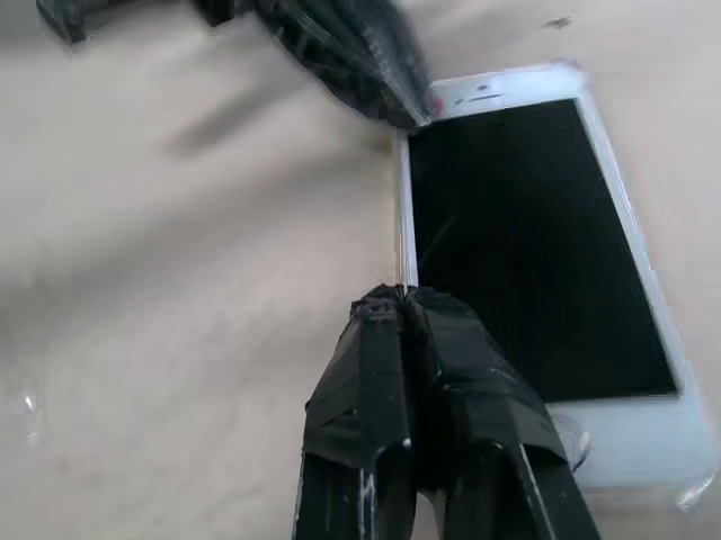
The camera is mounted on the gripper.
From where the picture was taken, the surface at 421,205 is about 0.12 metres away.
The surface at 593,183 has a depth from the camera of 0.12 metres.
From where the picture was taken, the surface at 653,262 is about 0.11 metres away.
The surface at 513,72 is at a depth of 0.14 metres.
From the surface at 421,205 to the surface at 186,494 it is 0.09 metres.
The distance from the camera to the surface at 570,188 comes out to 0.12 metres.
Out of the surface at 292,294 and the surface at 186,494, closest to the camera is the surface at 186,494.
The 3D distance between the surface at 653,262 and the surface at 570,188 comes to 0.03 metres.
